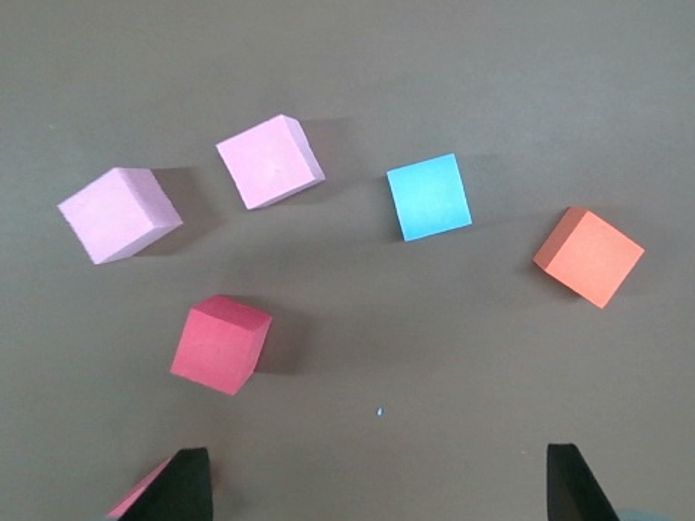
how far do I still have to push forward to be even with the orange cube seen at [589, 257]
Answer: 31.0 cm.
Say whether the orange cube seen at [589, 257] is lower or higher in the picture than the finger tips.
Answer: Higher.
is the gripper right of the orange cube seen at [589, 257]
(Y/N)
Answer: N.
